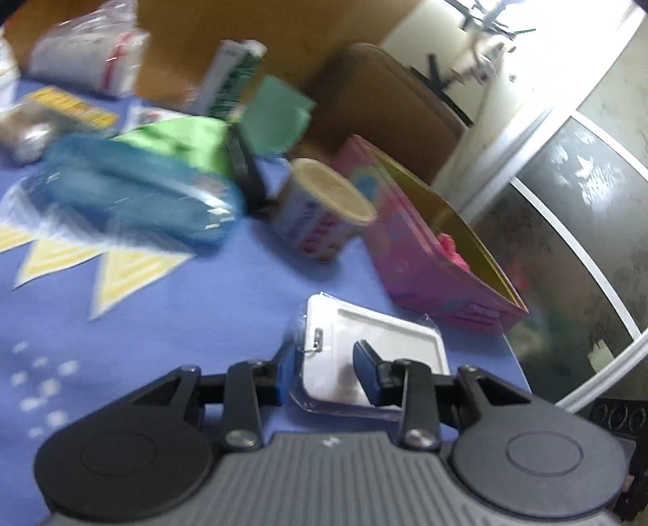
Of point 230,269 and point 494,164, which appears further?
point 494,164

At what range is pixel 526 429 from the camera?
50mm

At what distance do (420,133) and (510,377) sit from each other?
0.463m

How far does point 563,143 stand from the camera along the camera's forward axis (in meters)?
0.519

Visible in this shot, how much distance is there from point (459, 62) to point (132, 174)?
568mm

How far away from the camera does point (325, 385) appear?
0.425ft

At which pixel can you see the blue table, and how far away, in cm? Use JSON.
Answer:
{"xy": [202, 316], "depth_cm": 14.8}

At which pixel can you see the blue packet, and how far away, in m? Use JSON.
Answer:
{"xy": [141, 194], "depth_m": 0.152}

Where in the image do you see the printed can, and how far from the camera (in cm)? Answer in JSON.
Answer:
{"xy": [324, 210], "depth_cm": 22.1}

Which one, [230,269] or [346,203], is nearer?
[230,269]

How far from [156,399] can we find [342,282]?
19.5 centimetres

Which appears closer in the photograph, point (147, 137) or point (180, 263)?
point (180, 263)

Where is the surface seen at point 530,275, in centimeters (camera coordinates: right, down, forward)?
(46.7, 2.5, 56.7)

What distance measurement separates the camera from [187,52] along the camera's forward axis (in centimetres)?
32.3

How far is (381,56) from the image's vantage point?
40.5 cm

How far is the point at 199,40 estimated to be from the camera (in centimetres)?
31.6

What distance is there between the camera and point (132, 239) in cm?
15.0

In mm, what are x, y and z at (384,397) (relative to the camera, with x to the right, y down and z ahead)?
(21, 47, 96)

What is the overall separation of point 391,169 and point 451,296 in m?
0.311

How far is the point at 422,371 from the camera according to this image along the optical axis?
92mm
